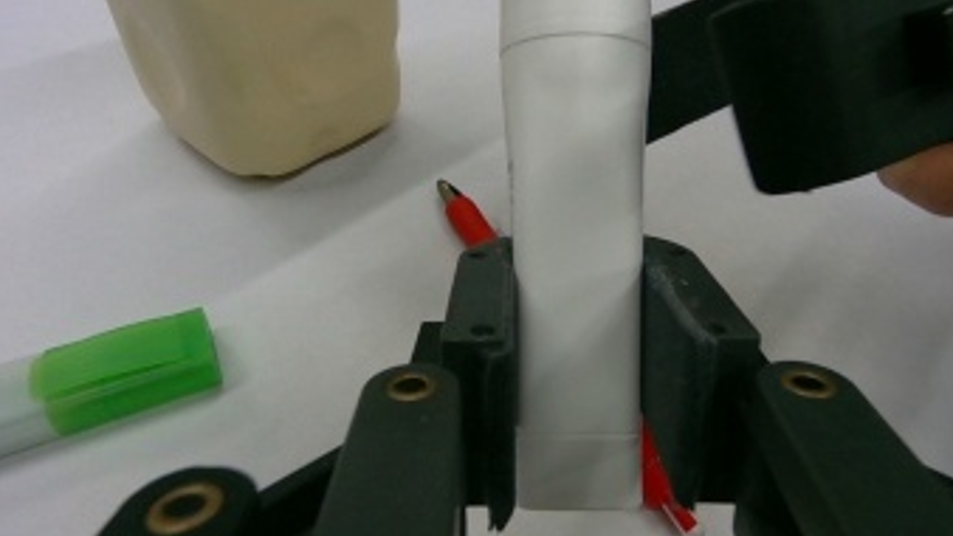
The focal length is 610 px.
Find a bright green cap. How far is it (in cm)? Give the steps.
Pixel: (145, 365)
Endpoints: (111, 330), (136, 411)
Size in the image = √((136 - 111)² + (411 - 330)²) = 85 px
Physical size ≈ 2.3 cm
Distance from the camera = focal length × physical size / size in the image = 610 × 2.3 / 85 = 16.5 cm
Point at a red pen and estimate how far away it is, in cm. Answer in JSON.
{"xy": [466, 218], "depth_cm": 22.1}
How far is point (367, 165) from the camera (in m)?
0.254
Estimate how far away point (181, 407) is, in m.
0.170
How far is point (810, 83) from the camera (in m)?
0.071
